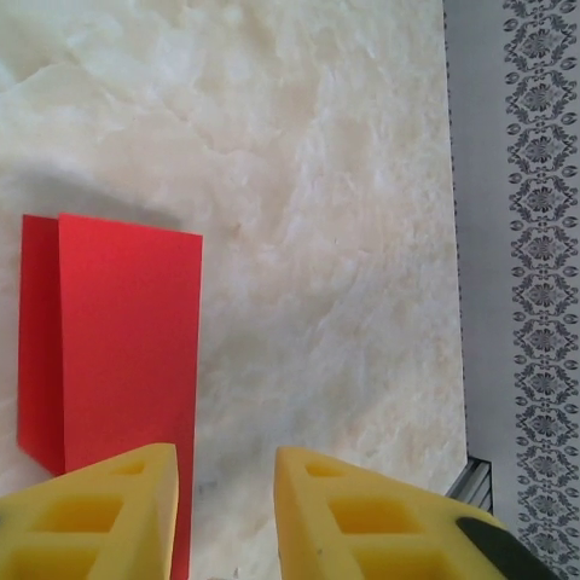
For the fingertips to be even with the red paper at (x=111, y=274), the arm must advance 8.9 cm.
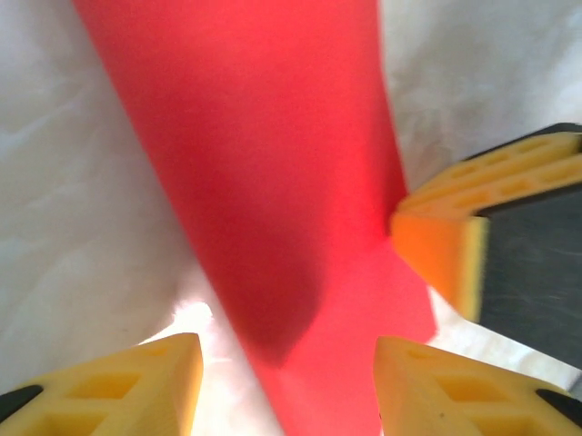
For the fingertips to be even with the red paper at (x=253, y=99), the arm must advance 3.4 cm.
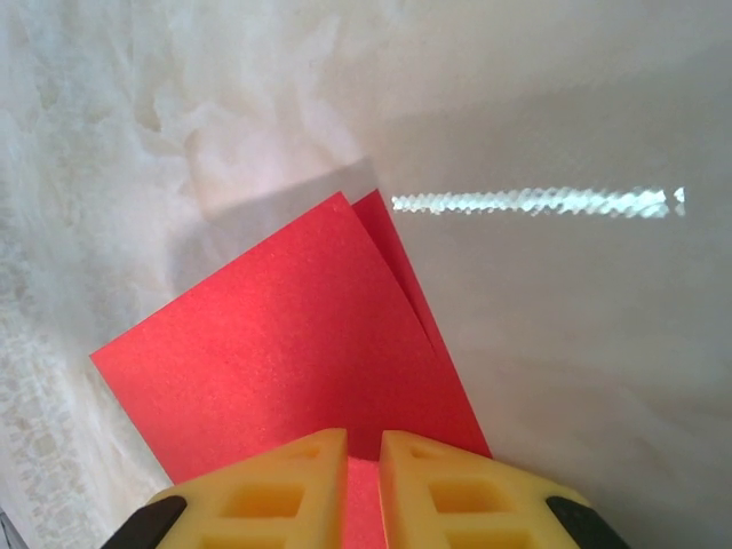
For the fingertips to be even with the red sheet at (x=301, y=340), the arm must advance 0.9 cm.
